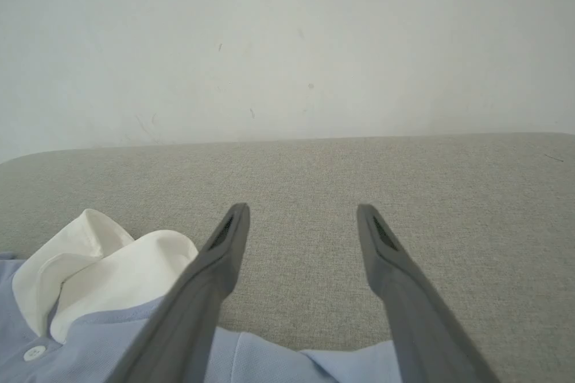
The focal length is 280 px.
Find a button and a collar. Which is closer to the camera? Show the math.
Button: at (37, 350), depth: about 19.1 cm
Collar: at (95, 270), depth: about 22.7 cm
Comparison: 19.1 < 22.7
Closer to the camera: button
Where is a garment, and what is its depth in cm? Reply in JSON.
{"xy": [44, 316], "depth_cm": 21.0}
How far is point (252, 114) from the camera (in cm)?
57.6
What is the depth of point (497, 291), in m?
0.20
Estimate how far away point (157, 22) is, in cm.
49.0
